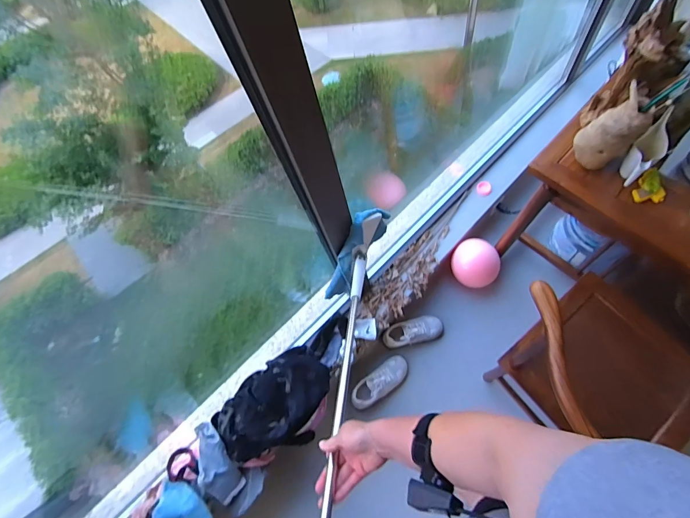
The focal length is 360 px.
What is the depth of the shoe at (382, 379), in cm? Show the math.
Edge pixels: (352, 405), (406, 361)
Actual size across the view ≈ 26.7 cm
Size in pixels = √((406 - 352)² + (405 - 361)²) = 70 px
Distance from the camera = focal length × actual size / size in pixels = 360 × 26.7 / 70 = 137.3 cm
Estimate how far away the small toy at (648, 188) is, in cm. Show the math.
Edge pixels: (654, 167), (654, 203)
Actual size across the view ≈ 9.6 cm
Size in pixels = 203 - 167 = 36 px
Distance from the camera = focal length × actual size / size in pixels = 360 × 9.6 / 36 = 96.0 cm
